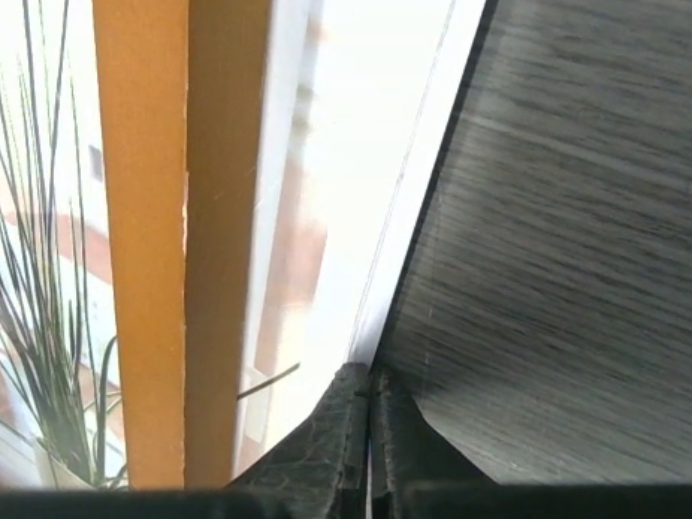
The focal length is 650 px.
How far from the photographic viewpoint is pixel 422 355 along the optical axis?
0.137m

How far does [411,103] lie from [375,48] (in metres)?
0.010

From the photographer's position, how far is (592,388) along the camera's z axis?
119 millimetres

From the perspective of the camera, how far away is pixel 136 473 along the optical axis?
16.4 cm

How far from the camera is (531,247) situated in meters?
0.113

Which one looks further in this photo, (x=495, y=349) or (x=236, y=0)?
(x=495, y=349)

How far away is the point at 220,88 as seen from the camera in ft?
0.353

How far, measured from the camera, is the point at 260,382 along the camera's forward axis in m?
0.157

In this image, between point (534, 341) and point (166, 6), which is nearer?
point (166, 6)

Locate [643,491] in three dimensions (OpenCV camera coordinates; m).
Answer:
(0.016, 0.012, 0.033)

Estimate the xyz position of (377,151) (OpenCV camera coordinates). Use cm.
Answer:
(0.6, -1.9, 11.6)

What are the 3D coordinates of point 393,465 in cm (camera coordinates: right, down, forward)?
(0.7, 2.8, 8.6)

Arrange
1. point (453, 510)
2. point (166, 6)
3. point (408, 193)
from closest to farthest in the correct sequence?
1. point (453, 510)
2. point (166, 6)
3. point (408, 193)

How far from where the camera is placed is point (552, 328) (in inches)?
4.65

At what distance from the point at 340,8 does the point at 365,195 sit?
0.032 m

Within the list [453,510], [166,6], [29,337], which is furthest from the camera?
[29,337]

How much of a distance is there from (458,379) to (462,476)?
5.4 centimetres

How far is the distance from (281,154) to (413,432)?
0.057m

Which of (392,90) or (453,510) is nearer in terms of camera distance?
(453,510)

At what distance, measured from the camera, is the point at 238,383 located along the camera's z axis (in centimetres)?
15.8

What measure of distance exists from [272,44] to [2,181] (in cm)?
10.5

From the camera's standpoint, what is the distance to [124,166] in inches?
4.50

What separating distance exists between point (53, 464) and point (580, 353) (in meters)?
0.218
